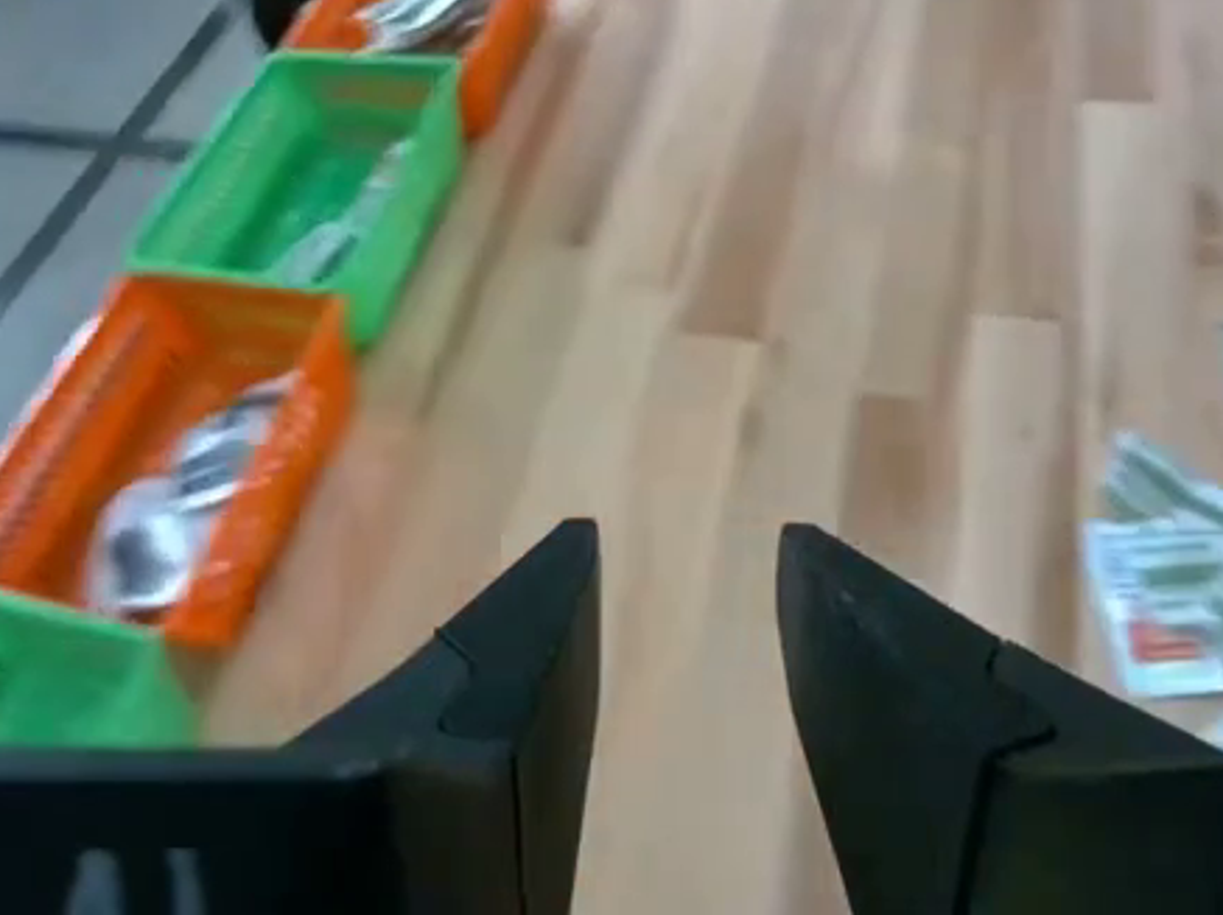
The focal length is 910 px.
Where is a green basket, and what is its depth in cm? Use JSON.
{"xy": [328, 107], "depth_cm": 48.5}
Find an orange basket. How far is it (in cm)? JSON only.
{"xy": [194, 337], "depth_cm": 42.0}
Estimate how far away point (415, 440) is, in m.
0.395
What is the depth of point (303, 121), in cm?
48.8
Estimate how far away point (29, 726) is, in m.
0.344
